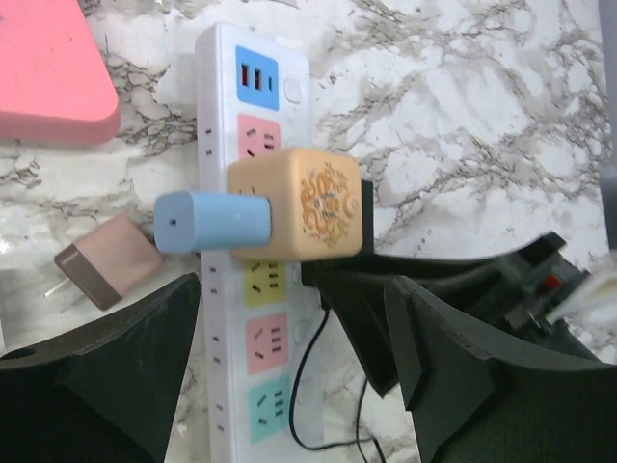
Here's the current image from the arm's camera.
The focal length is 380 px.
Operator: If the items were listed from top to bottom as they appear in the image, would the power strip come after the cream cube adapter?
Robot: No.
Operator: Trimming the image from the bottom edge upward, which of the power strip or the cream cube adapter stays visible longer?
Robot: The power strip.
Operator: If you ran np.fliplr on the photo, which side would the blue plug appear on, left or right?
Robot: Right.
